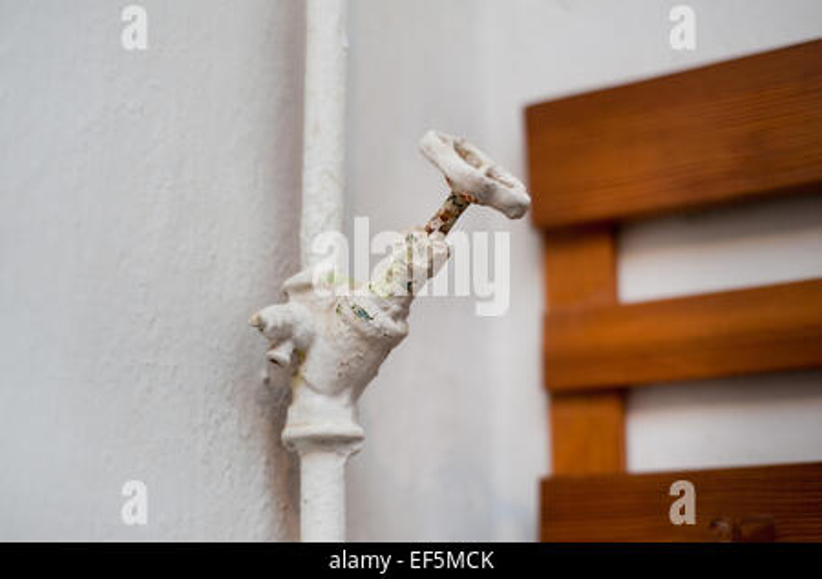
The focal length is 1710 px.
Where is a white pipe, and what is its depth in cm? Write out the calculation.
Pixel: (322, 490)
Edge pixels: (320, 541), (326, 444)
Span in pixels = sqrt((326 - 320)^2 + (541 - 444)^2) = 97 px
Physical span: about 4.8 cm
Distance = focal length * physical span / span in pixels = 1710 * 4.8 / 97 = 84.6 cm
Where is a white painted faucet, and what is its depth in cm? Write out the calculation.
Pixel: (364, 329)
Edge pixels: (302, 537), (466, 143)
Span in pixels = sqrt((466 - 302)^2 + (537 - 143)^2) = 427 px
Physical span: about 21.0 cm
Distance = focal length * physical span / span in pixels = 1710 * 21.0 / 427 = 84.1 cm
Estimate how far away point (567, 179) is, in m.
1.075
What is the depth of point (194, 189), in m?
0.866
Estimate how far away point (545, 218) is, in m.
1.078
